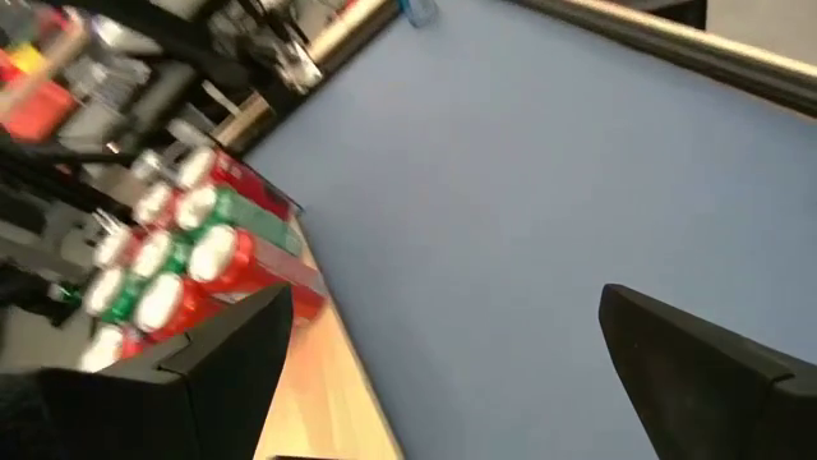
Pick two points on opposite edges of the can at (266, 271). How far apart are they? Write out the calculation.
Physical span: about 13.1 cm
Opposite edges: (193, 251), (326, 288)
Span in pixels = sqrt((326 - 193)^2 + (288 - 251)^2) = 138 px
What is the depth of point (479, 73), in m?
0.559
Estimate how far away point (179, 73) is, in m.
1.004
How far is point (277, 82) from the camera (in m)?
0.739
